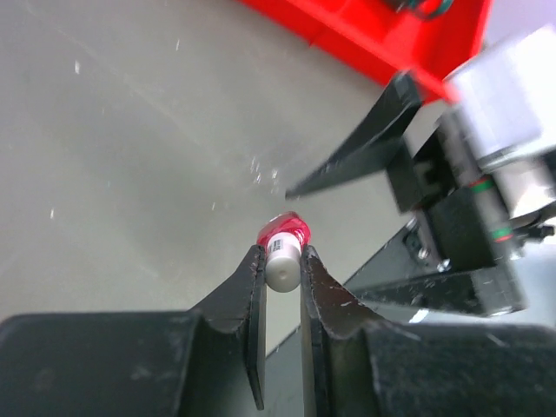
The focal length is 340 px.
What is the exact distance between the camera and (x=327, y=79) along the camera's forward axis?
18.77 inches

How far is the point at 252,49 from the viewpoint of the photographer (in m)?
0.440

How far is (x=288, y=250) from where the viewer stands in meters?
0.138

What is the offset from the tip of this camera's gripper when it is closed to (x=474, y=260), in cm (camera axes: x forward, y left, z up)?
(2.3, -9.7, -0.7)

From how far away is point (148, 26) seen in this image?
0.396 meters

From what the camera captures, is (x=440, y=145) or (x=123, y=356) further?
(x=440, y=145)

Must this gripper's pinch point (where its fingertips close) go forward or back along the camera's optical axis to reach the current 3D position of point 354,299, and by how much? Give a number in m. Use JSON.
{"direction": "back", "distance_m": 0.063}

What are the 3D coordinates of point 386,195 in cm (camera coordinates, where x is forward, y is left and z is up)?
(50.4, -15.4, 2.0)

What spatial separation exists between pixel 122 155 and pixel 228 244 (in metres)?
0.160

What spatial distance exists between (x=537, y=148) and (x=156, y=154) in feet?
1.212

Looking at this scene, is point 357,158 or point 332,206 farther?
point 332,206

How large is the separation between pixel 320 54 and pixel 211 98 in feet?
0.560

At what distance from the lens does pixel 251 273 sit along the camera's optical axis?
0.355ft

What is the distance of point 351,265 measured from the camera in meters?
0.480

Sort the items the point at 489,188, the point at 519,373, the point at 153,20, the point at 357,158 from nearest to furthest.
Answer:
1. the point at 519,373
2. the point at 489,188
3. the point at 357,158
4. the point at 153,20

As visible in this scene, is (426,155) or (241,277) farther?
(426,155)

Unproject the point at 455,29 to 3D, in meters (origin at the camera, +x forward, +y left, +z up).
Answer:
(0.516, -0.266, 0.277)

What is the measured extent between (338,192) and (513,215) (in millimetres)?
326

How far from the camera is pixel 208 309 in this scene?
0.264ft

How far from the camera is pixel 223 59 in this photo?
426mm

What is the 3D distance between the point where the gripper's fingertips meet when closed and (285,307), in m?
0.313

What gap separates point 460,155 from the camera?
0.157 metres

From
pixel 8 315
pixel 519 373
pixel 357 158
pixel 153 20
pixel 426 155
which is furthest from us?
pixel 153 20

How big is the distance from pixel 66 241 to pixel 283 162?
0.267m

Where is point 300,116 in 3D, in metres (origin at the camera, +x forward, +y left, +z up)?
(0.460, -0.024, 0.125)

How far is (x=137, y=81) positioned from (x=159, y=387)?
423 mm

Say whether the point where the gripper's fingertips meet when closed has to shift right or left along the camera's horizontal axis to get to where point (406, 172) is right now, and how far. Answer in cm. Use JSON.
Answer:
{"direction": "right", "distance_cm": 7.1}
